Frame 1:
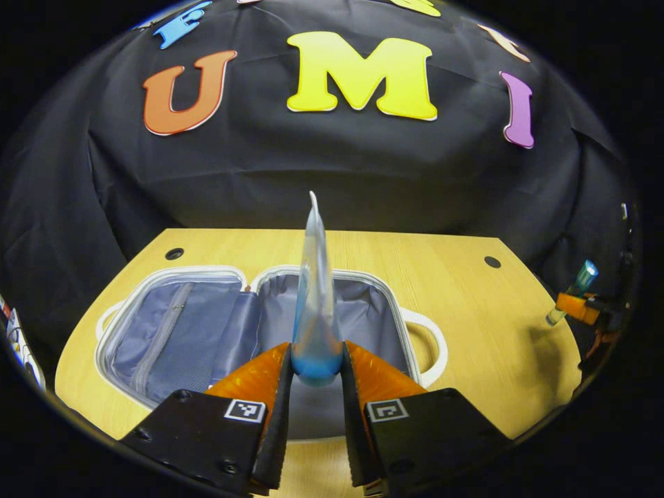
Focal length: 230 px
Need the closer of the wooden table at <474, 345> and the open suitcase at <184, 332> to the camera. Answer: The open suitcase
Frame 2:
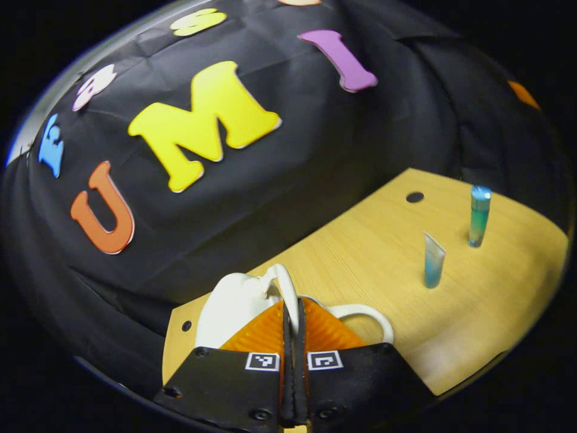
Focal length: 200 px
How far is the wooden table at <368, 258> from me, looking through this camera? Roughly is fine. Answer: 15 inches
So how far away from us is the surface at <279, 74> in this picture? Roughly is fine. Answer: 14 inches
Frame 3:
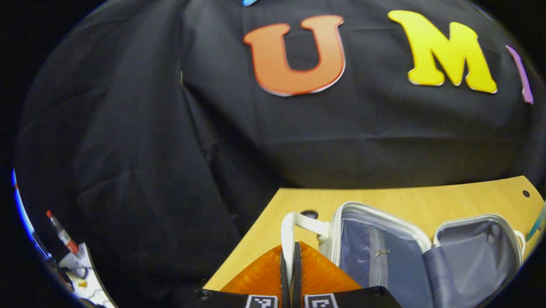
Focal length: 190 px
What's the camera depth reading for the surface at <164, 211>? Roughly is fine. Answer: 19 inches
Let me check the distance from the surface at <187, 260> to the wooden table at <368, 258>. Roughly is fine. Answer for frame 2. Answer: 19 inches
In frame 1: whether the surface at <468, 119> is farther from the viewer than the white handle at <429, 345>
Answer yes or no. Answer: Yes
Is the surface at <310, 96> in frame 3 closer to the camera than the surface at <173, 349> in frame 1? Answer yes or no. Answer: No
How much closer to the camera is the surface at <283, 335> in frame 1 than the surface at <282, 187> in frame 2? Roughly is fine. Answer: 8 inches
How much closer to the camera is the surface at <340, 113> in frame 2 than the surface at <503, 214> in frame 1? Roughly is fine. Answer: 3 inches
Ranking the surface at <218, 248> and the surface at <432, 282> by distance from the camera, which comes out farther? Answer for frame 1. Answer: The surface at <218, 248>
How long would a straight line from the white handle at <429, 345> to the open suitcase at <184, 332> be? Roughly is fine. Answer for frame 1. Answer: 14 inches
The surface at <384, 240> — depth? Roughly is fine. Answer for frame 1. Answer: 21 inches
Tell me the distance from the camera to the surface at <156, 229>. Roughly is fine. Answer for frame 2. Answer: 18 inches
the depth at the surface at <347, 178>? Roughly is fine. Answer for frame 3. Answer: 19 inches
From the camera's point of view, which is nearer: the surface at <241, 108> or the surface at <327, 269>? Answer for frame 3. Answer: The surface at <327, 269>
